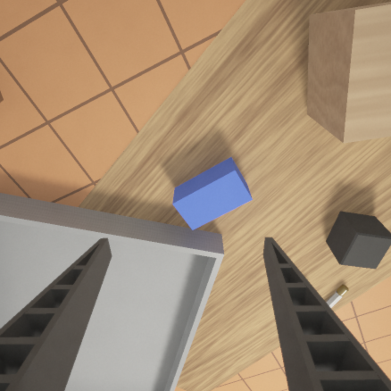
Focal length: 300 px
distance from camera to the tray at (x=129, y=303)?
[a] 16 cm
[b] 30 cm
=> b
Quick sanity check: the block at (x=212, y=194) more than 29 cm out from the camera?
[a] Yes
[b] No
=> b
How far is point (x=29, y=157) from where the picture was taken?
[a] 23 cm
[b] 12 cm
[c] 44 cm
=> a
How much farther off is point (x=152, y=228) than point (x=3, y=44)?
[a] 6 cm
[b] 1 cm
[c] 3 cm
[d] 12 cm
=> a
